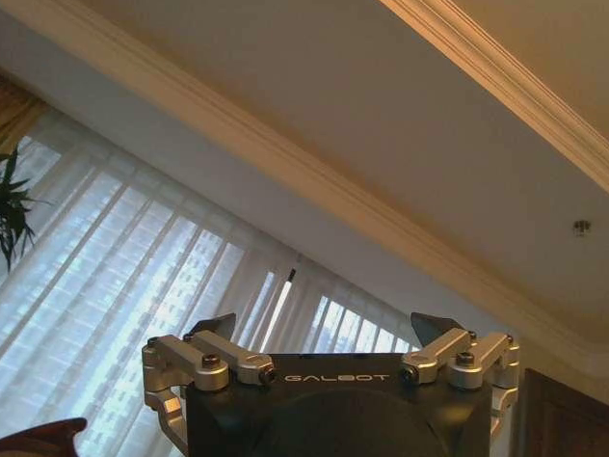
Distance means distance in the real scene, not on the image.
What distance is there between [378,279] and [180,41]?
1.794 m

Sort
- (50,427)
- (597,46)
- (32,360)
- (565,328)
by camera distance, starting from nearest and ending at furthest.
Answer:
(597,46), (50,427), (32,360), (565,328)

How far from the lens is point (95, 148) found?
2528mm

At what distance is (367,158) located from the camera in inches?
75.56

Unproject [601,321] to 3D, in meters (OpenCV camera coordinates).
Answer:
(1.834, 0.575, 2.312)

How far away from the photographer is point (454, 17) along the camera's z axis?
1.259 meters

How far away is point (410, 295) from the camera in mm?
2569

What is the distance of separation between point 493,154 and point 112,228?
221.8cm

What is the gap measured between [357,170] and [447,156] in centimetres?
48.2

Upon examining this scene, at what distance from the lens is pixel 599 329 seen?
7.846ft

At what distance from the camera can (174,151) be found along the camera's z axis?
7.112 ft

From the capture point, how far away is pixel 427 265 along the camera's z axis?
2.237 m

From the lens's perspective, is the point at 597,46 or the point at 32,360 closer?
the point at 597,46

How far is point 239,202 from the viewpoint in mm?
2398

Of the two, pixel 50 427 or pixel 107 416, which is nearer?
pixel 50 427

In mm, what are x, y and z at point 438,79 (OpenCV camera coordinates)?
(494, -549, 1395)

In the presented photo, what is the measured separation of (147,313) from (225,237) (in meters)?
0.729

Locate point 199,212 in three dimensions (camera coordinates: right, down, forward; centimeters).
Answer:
(-75.1, -11.5, 271.7)

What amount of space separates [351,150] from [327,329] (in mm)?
1546

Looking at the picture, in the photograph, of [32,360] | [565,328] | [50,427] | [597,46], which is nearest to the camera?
[597,46]

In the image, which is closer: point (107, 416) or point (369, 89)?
point (369, 89)

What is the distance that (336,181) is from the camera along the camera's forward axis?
210.7 cm

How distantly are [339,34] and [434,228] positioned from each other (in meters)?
1.235
